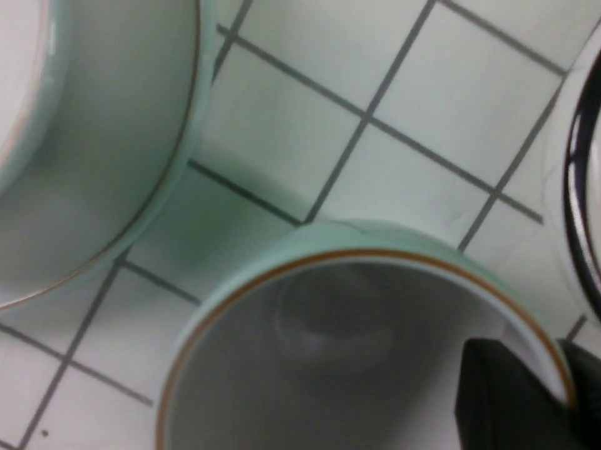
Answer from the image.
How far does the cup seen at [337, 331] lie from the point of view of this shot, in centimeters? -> Approx. 17.9 centimeters.
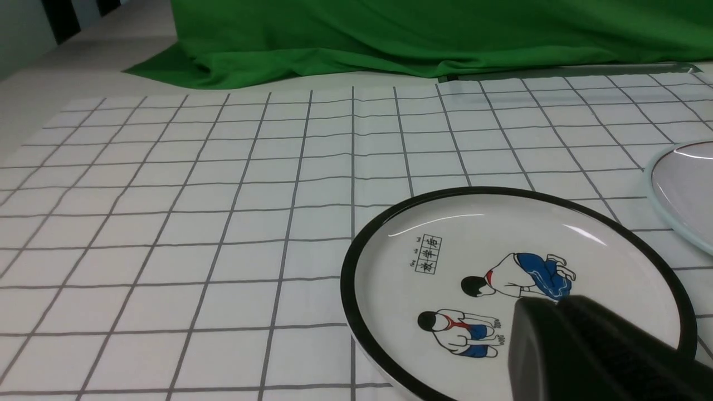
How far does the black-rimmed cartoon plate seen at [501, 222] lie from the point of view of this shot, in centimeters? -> Approx. 34.9 centimeters.
